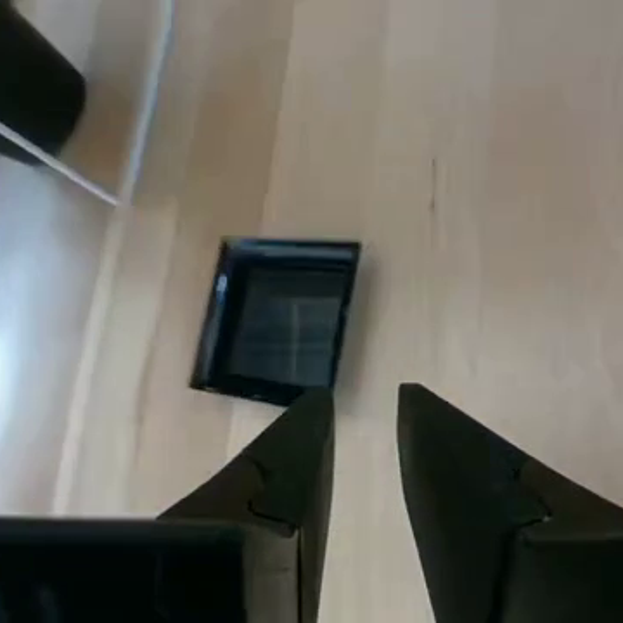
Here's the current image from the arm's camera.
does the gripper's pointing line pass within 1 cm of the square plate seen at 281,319 no
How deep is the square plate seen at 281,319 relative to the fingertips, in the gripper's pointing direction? approximately 10.4 cm
